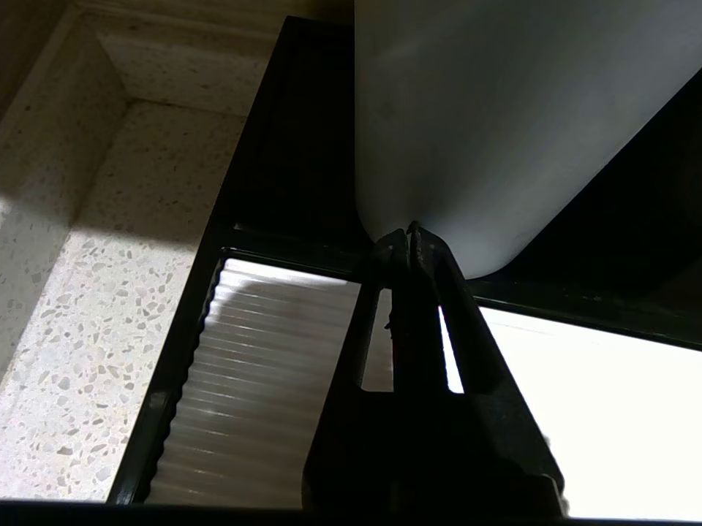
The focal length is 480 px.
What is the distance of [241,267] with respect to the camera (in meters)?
0.155

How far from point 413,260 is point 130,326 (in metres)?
0.137

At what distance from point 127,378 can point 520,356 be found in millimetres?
150

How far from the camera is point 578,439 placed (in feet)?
0.452

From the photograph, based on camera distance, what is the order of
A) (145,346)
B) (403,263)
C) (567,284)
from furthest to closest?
(145,346)
(567,284)
(403,263)

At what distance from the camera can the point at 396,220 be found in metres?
0.137

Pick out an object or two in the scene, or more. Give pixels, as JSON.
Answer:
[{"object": "pale grey cup", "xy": [486, 132]}]

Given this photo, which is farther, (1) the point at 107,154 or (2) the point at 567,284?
(1) the point at 107,154

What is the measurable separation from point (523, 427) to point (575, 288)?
0.093 m

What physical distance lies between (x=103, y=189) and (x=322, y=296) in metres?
0.136

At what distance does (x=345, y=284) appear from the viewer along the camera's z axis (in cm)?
15.4

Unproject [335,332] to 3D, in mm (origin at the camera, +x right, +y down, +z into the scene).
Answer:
(-5, 21, 149)

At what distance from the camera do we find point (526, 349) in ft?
0.487

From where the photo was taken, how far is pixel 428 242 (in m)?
0.123

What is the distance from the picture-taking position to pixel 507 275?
15.6cm

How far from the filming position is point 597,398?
14.3 centimetres

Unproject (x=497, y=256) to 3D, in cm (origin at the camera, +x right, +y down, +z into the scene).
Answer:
(4.5, -0.2, 14.5)

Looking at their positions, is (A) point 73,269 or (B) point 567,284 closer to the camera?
(B) point 567,284
